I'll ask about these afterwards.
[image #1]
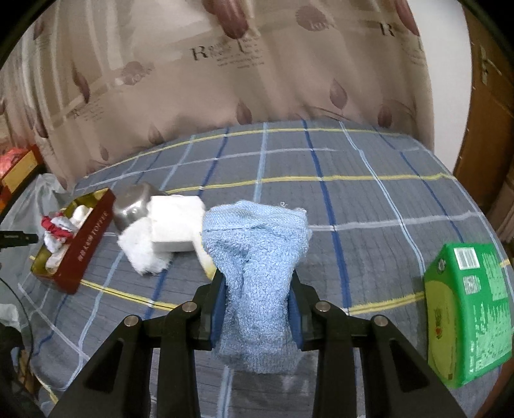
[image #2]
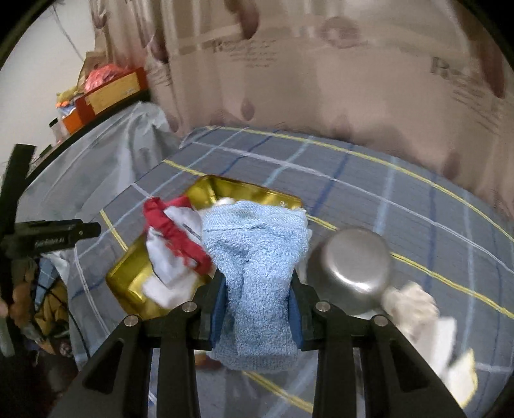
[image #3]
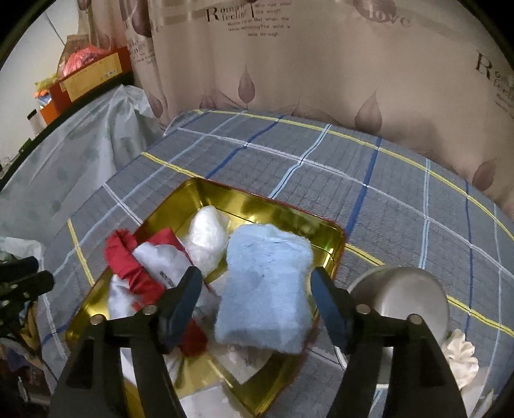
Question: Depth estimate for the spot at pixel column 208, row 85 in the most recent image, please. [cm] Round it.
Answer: 44 cm

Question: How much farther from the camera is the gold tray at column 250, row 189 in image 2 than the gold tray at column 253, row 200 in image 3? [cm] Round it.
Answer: 10 cm

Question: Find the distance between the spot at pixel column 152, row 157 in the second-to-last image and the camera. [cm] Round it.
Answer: 80 cm

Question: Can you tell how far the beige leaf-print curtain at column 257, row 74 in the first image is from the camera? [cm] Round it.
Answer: 40 cm

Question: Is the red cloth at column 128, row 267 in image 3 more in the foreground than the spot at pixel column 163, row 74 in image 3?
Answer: yes

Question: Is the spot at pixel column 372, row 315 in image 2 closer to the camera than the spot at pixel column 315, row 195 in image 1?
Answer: yes

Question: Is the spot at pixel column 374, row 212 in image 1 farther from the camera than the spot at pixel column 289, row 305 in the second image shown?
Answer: yes

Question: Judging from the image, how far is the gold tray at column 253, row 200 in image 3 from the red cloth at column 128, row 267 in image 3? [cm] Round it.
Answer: 13 cm

